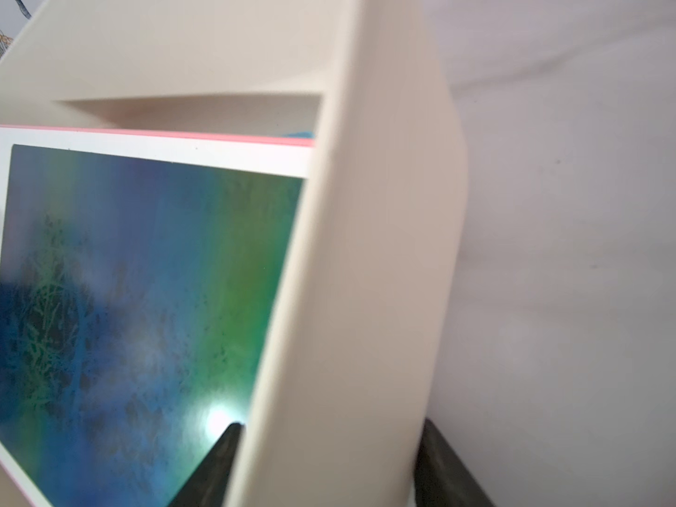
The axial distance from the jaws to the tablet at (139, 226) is 6.0 cm.
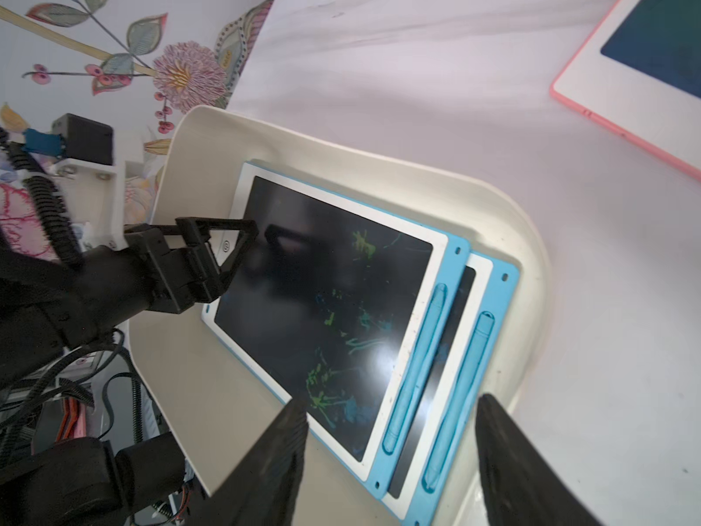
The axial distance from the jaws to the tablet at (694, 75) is 11.4 cm.
